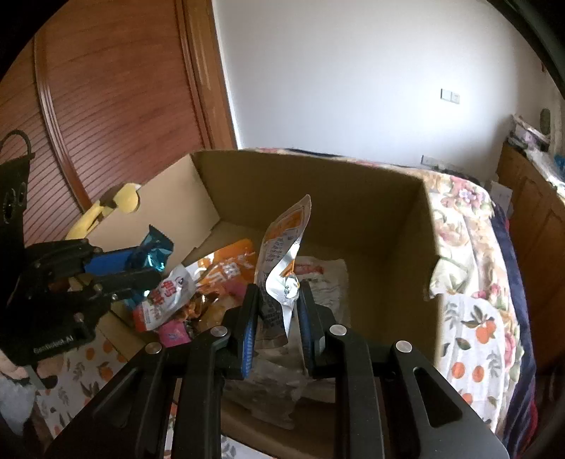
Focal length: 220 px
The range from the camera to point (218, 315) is 19 cm.
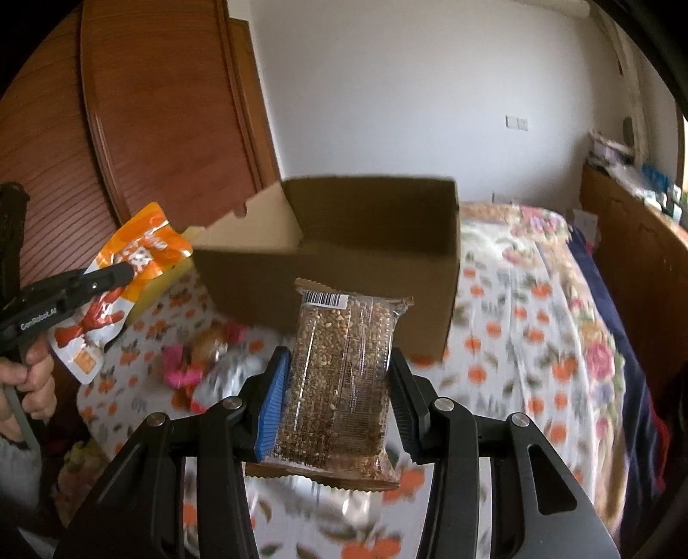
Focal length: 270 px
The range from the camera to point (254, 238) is 40 cm.
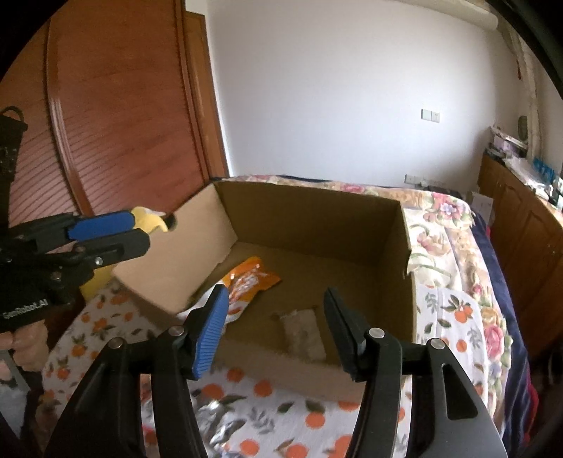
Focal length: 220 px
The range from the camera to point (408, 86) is 117 cm.
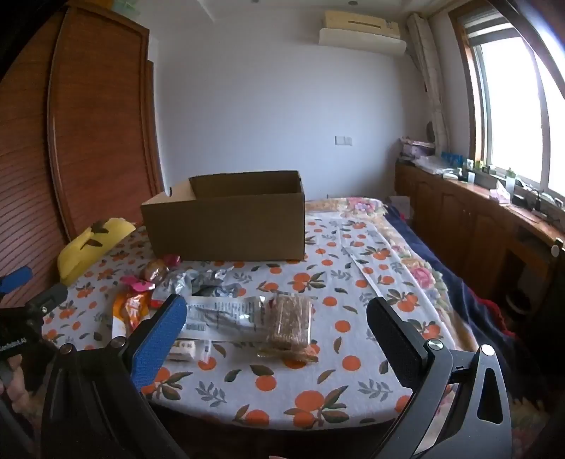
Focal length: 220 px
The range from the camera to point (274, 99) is 180 cm.
